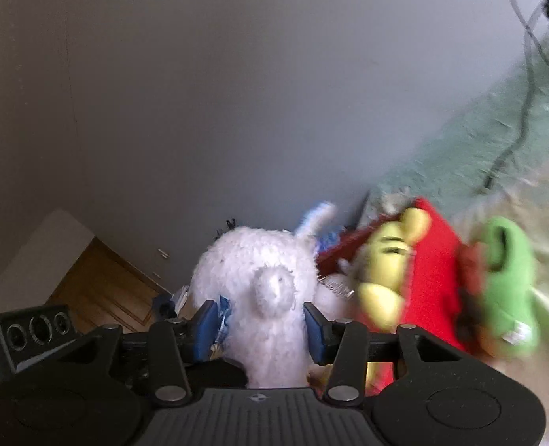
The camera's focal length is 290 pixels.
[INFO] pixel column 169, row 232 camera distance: 151.4cm
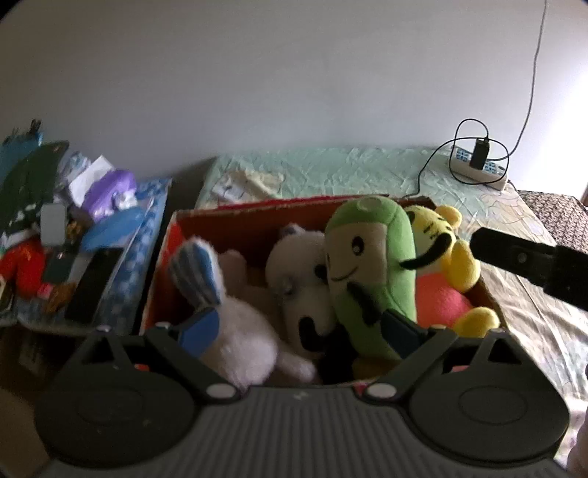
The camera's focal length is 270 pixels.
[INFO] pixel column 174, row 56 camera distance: 44.7cm
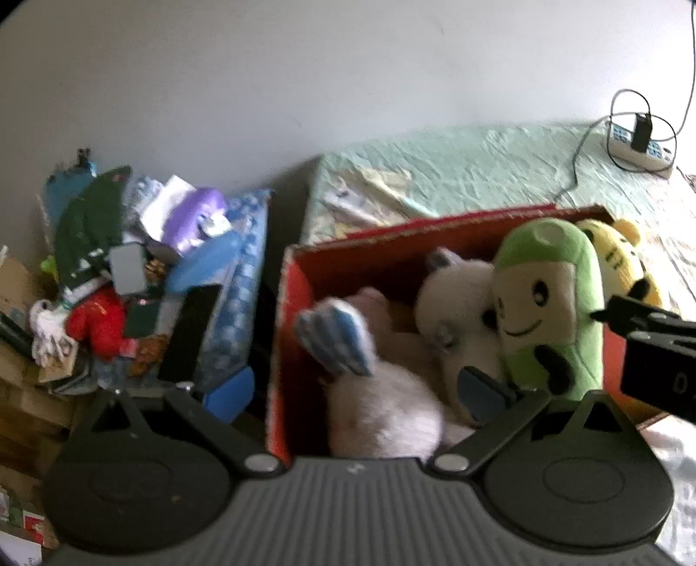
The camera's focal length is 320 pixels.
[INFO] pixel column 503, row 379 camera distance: 17.8cm
